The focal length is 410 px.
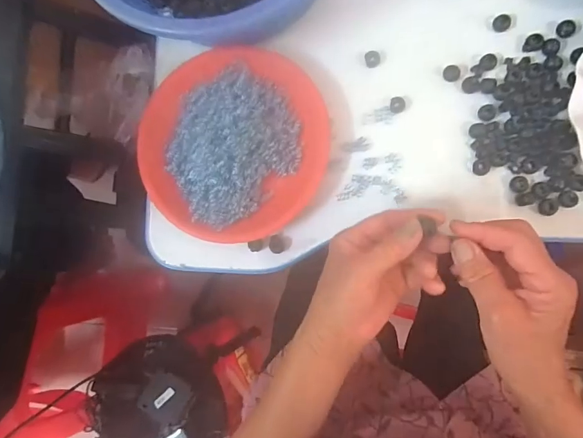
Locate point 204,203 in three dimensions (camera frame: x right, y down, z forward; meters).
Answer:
(-0.086, -0.016, 0.402)

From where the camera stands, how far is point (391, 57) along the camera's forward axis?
41.4 cm

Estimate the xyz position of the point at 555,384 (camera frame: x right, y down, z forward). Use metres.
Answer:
(0.186, 0.116, 0.286)

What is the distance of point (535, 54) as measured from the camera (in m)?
0.39

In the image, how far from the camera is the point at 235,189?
1.316 ft

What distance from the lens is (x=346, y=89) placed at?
41.7 cm

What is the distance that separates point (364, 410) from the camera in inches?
16.85

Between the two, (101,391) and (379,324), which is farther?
(101,391)

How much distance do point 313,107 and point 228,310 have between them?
0.73 meters

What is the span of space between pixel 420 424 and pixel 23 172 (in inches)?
24.45

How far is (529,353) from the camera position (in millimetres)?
285

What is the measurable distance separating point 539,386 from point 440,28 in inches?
13.06

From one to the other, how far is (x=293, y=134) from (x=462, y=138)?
16.5 cm

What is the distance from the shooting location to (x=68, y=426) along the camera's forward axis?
2.492 feet

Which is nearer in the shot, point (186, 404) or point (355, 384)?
point (355, 384)

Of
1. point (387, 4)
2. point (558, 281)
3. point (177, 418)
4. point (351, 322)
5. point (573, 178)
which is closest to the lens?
point (558, 281)

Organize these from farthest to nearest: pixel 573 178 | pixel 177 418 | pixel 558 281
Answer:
pixel 177 418
pixel 573 178
pixel 558 281

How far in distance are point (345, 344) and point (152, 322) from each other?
80.8 centimetres

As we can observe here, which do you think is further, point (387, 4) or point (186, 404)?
point (186, 404)

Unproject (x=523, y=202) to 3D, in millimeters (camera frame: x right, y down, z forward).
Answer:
(216, -15, 379)

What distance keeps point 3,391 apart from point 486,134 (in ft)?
2.44

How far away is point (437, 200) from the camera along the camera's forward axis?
1.302 feet

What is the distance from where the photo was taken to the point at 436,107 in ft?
1.31
